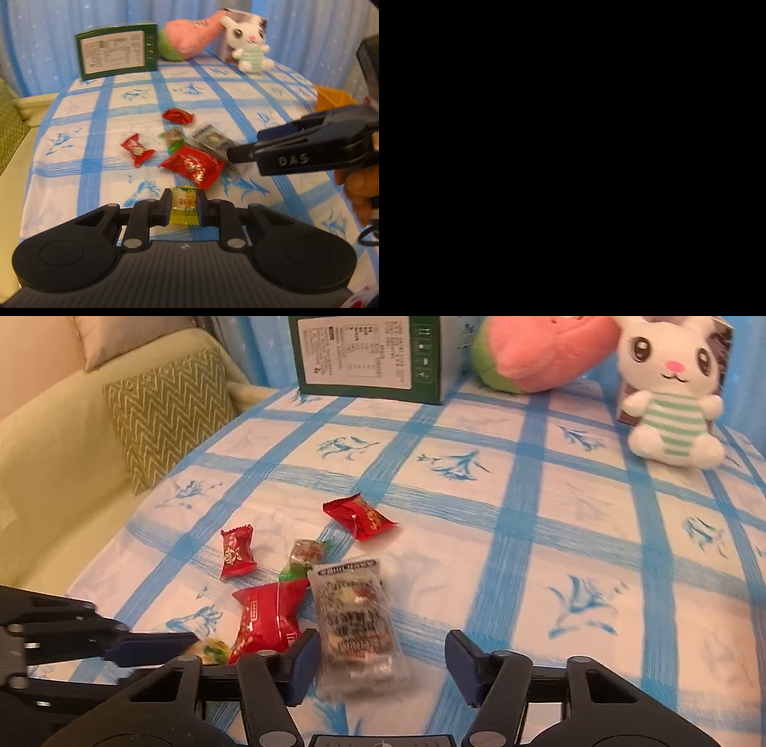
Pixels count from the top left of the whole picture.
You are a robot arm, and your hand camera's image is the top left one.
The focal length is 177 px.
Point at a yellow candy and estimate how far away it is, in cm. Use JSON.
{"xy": [183, 205], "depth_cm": 13.4}
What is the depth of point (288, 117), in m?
0.321
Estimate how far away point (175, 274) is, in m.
0.045
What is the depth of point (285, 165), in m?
0.113
